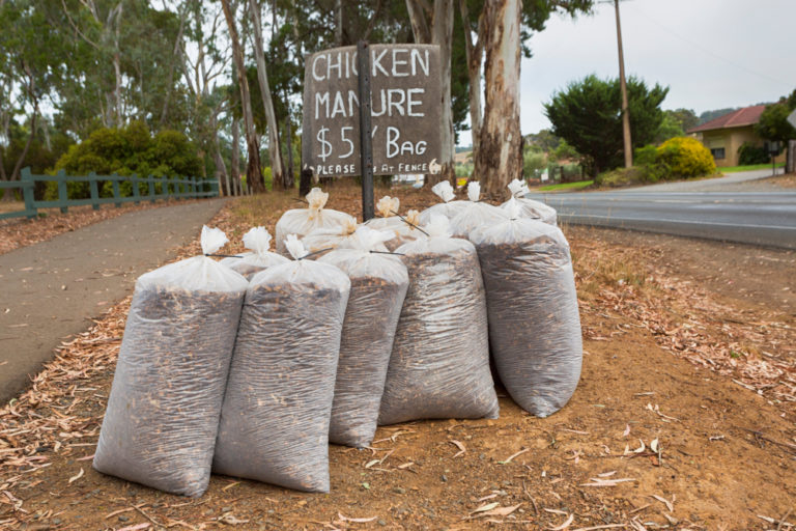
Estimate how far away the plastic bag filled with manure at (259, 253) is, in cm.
249.8
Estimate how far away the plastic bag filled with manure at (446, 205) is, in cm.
333.8
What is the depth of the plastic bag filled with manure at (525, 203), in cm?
335.7
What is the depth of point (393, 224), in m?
2.924
